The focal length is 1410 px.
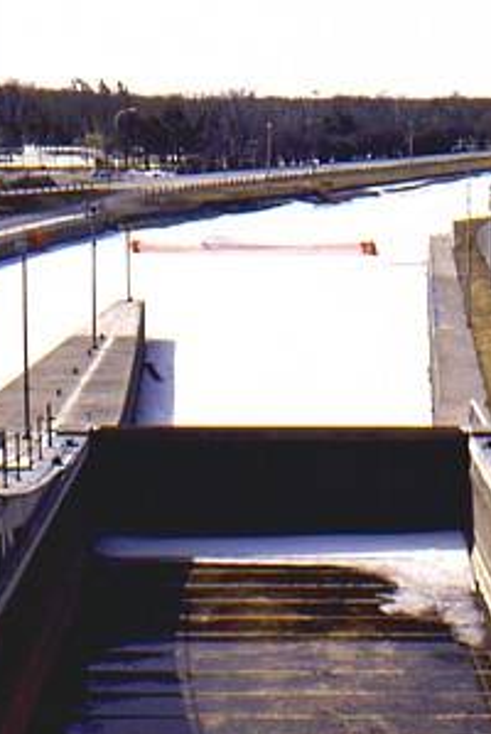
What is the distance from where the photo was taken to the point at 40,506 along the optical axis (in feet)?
62.3

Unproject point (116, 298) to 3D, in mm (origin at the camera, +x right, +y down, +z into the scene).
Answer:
(-4013, -2153, 44444)

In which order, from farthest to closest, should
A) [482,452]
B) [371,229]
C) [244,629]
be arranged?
[371,229]
[482,452]
[244,629]

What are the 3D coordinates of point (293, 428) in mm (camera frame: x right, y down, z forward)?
(830, 1058, 24380)

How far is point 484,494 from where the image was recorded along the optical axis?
70.0ft

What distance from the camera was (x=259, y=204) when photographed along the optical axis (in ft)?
260

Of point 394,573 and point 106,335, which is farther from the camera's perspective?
point 106,335

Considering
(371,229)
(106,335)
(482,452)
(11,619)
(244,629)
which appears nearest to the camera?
(11,619)

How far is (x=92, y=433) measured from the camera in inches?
929

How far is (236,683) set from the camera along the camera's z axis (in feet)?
56.4

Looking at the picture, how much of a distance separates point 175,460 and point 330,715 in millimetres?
8177

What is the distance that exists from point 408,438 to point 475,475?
161 centimetres

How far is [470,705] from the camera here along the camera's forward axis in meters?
16.6

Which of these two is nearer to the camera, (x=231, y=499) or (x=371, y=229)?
(x=231, y=499)

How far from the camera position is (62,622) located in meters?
18.8

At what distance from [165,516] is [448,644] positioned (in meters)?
6.73

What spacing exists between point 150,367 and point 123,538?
34.1ft

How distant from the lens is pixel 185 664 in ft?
58.6

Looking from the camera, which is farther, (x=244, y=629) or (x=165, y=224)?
(x=165, y=224)

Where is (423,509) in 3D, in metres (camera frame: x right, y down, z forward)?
(3.04, 2.43, 24.00)

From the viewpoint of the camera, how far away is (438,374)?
3046cm

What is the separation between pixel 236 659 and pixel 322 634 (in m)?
1.39

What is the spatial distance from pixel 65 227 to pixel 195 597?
40375mm
